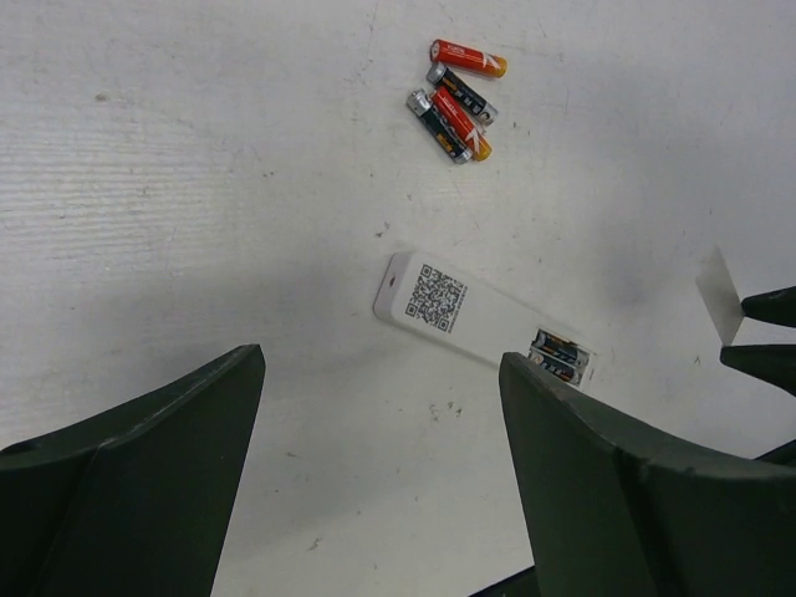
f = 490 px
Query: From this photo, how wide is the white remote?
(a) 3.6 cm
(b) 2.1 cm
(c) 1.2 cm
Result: a
